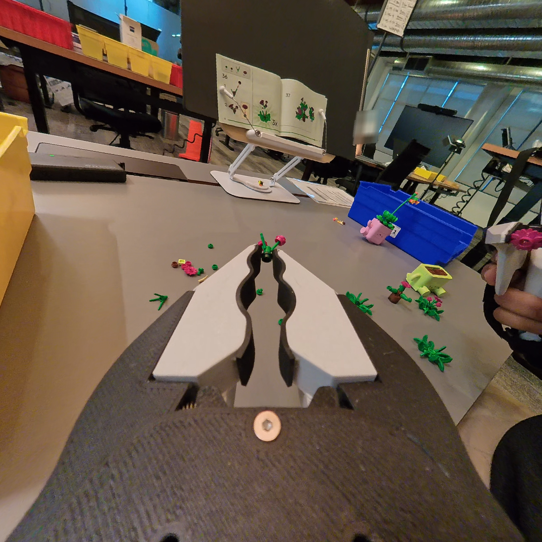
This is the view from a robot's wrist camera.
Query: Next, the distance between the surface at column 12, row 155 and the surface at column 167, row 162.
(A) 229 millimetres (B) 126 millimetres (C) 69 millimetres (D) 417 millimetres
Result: D
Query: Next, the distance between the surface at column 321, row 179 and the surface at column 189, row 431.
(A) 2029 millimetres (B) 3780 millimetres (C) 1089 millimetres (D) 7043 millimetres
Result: B
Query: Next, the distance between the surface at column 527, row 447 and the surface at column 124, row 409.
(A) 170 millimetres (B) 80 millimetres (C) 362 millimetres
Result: C
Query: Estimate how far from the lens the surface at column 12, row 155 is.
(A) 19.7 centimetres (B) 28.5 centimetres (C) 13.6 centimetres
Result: A
